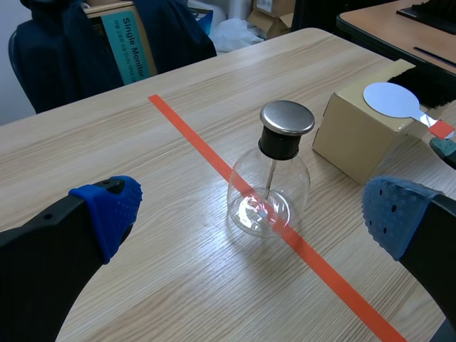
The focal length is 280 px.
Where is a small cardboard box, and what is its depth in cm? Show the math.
Position in the image: (355, 138)
Edge pixels: (347, 87), (396, 147)
Size in the image = √((396 - 347)² + (147 - 87)²) = 77 px
True size ≈ 10.0 cm
Depth = focal length · true size / size in the image = 280 · 10.0 / 77 = 36.4 cm
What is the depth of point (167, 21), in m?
0.576
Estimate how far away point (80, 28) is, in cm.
49.7
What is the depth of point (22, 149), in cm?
42.7
